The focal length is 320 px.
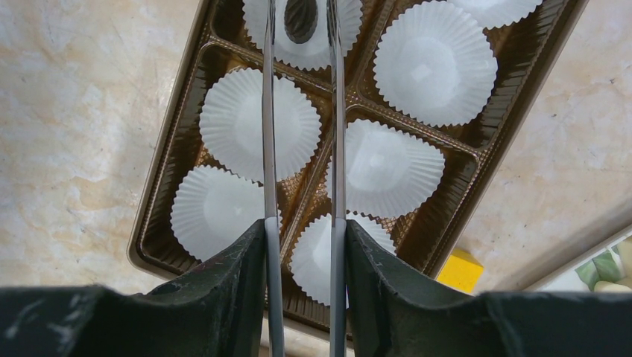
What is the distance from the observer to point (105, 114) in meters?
0.253

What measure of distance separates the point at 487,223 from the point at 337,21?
0.198 metres

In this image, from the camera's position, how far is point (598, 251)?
0.823 ft

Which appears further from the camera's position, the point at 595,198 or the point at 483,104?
the point at 595,198

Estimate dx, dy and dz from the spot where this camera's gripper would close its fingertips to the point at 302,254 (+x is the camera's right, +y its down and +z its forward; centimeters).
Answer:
(-0.6, 3.6, 9.8)

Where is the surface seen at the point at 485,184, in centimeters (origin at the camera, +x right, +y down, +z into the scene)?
(10.5, 0.2, 19.9)

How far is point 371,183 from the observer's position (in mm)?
243

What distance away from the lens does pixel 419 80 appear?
0.228 metres

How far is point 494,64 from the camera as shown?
21.3 centimetres

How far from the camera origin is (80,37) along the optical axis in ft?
0.790

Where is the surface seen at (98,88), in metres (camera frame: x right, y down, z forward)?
(-0.170, -0.072, 0.249)

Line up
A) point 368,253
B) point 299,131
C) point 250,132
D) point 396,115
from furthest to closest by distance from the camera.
point 250,132, point 299,131, point 396,115, point 368,253

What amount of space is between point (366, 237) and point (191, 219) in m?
0.178

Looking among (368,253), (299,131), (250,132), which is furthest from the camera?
(250,132)

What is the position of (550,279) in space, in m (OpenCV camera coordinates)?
(0.195, 0.082, 0.265)

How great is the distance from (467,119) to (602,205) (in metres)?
0.149

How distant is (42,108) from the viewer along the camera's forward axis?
0.253m

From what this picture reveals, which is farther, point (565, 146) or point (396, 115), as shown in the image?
point (565, 146)

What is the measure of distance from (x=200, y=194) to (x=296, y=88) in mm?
113

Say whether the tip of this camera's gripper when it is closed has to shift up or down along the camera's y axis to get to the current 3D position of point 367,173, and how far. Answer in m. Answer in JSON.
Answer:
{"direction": "up", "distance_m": 0.026}

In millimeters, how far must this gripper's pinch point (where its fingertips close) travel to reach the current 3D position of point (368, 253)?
53

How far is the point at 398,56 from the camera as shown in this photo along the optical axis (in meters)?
0.220

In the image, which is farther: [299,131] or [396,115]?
[299,131]

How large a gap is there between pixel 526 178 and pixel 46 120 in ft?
1.275

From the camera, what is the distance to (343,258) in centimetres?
12.6

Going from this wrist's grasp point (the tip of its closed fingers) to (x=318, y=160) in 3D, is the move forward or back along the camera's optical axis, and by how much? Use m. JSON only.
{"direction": "forward", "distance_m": 0.085}

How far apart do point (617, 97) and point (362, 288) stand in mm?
282
